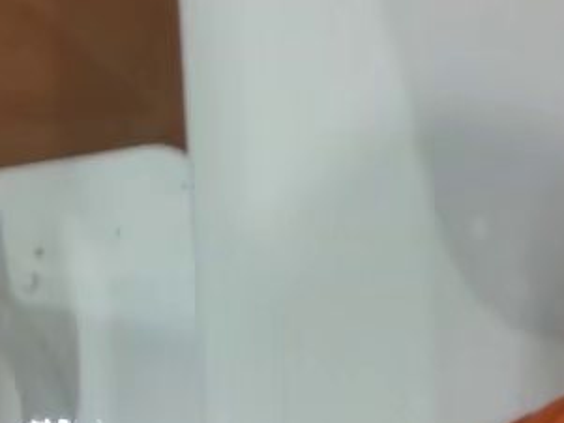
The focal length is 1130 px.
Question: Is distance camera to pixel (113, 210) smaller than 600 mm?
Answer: No

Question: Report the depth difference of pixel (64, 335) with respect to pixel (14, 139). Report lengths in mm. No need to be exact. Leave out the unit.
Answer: -360

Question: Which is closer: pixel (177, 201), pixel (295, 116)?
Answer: pixel (295, 116)

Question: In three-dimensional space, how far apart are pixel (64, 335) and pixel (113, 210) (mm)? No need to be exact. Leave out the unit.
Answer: 98

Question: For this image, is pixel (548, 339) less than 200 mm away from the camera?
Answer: No

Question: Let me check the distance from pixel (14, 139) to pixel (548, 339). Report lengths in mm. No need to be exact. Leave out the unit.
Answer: 973

